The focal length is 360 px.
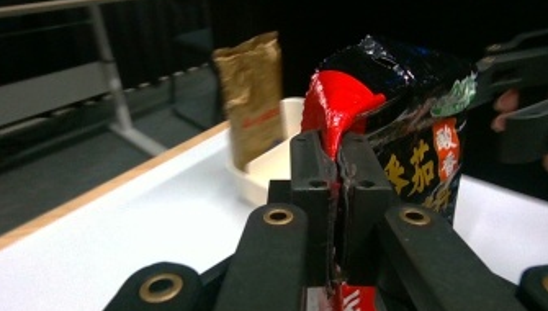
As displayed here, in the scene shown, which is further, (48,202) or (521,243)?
(48,202)

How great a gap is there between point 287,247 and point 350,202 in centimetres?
2.1

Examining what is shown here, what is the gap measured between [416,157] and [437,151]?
0.64 inches

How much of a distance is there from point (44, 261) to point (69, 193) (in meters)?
1.304

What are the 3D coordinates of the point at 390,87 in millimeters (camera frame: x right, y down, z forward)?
(38, -22, 115)

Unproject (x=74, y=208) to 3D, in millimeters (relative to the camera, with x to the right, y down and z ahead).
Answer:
(-253, 67, 464)

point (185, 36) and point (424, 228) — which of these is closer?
point (424, 228)

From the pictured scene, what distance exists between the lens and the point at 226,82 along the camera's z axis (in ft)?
1.296

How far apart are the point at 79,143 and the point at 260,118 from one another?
1744mm

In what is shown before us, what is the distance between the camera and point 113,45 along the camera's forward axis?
7.173 ft

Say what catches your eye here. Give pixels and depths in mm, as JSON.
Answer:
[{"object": "packet", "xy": [403, 117], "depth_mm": 124}]

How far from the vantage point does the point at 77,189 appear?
156.2 centimetres

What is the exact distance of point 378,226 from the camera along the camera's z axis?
76 mm

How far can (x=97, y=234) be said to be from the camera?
0.418m

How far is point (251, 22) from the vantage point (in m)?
1.337

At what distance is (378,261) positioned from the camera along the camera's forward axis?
0.079m

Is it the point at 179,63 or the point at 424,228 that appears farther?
the point at 179,63

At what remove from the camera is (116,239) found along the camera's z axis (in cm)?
41.1
